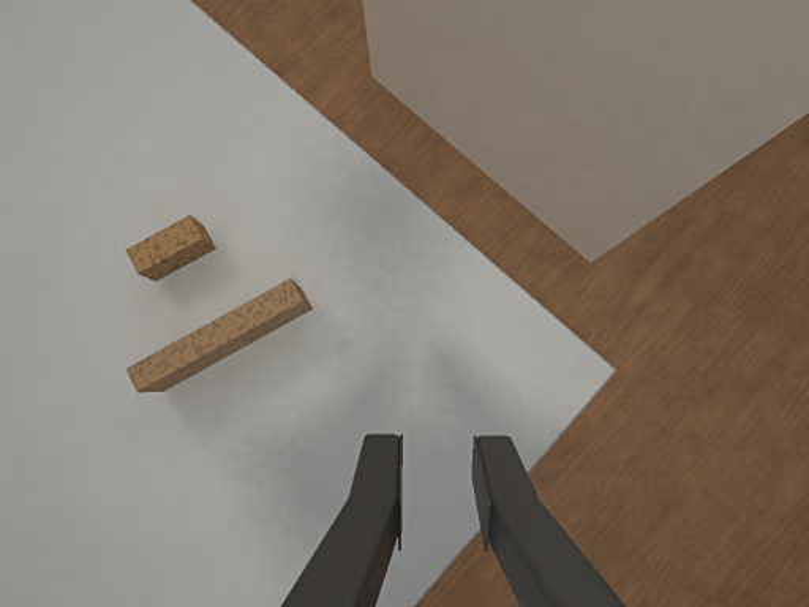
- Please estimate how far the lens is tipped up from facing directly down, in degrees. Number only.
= 8
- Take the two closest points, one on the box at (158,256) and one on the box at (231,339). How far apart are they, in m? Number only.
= 0.058
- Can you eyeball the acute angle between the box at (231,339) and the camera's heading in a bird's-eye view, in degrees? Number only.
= 65
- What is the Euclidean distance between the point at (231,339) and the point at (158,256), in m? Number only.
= 0.082
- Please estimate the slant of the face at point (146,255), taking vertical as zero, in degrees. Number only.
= 90
